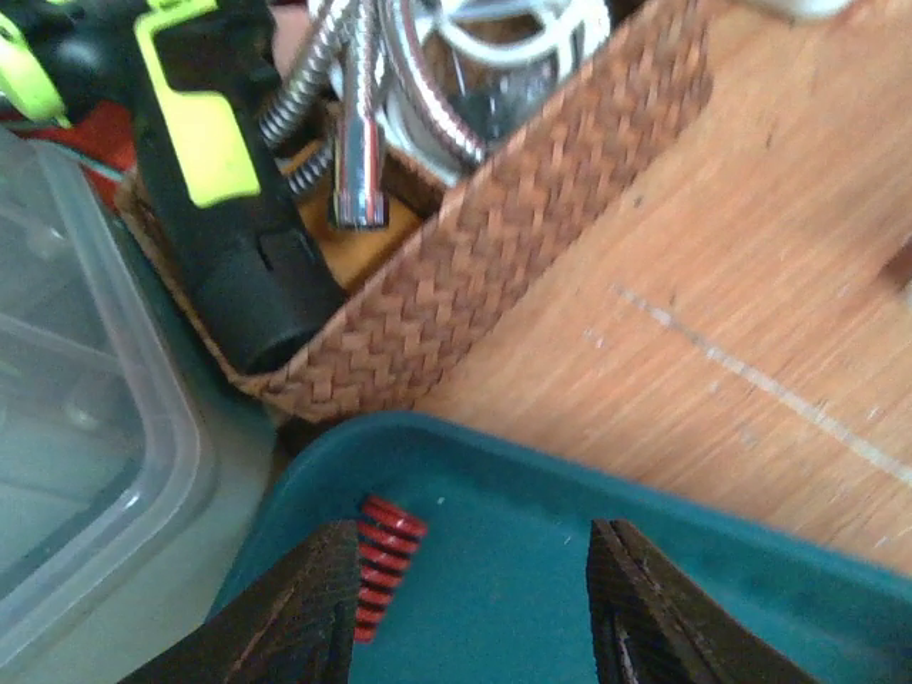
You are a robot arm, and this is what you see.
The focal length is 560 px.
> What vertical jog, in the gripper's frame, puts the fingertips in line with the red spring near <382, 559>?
Down: 10.0 cm.
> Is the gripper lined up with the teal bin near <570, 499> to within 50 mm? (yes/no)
No.
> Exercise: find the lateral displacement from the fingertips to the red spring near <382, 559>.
Left: 3.5 cm.
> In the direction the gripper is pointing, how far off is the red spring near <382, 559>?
9.2 cm.
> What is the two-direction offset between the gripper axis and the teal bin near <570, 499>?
Right: 3.6 cm, down: 6.1 cm.
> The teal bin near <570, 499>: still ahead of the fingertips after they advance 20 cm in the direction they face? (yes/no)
No.
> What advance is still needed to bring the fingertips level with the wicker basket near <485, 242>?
15.3 cm.
